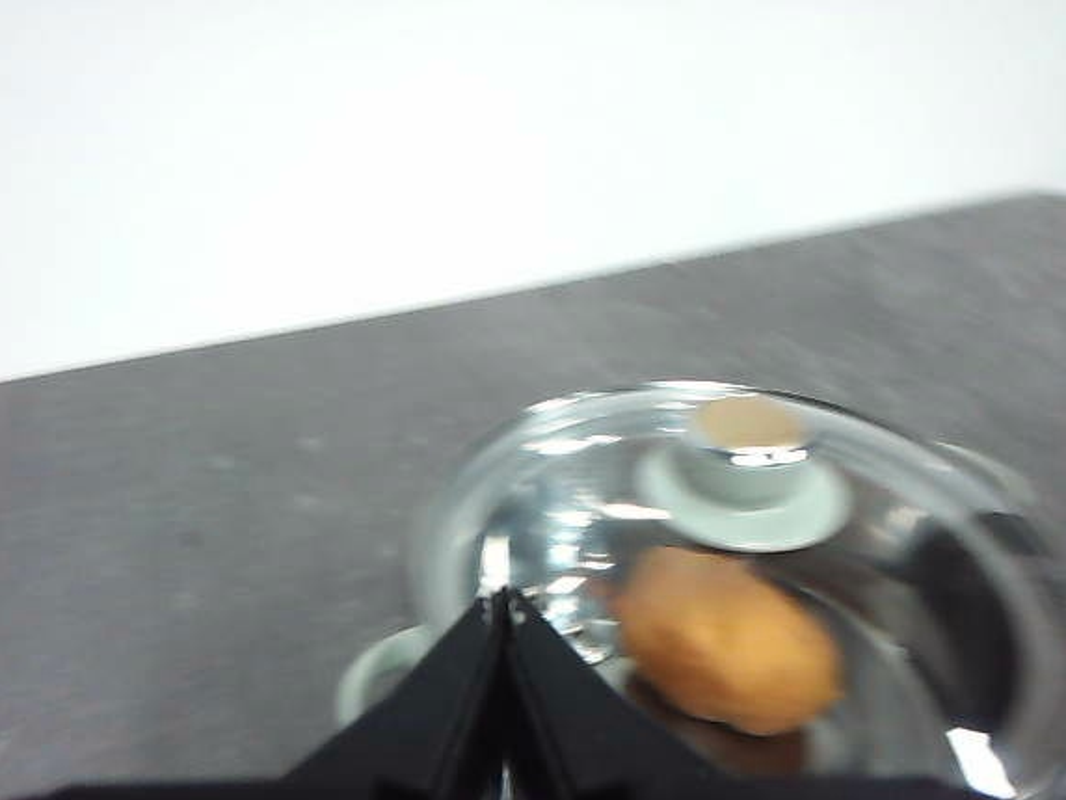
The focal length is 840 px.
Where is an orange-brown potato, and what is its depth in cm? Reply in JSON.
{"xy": [726, 637], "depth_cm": 32.4}
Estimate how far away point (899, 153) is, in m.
0.89
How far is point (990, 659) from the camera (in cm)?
31.5
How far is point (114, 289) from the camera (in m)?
0.71
